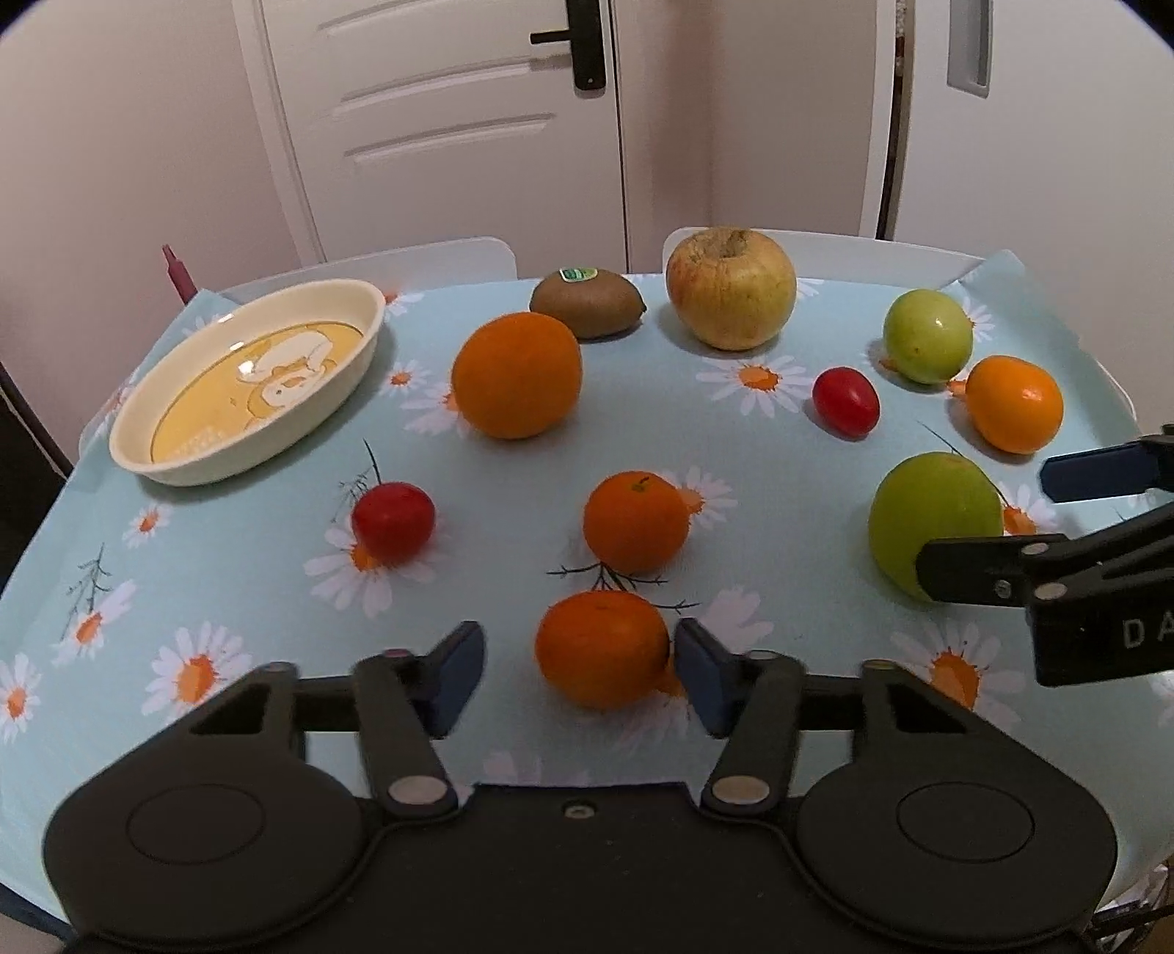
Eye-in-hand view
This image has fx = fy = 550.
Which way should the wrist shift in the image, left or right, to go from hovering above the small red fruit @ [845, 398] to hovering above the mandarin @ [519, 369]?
left

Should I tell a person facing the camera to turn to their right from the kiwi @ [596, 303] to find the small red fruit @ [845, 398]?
no

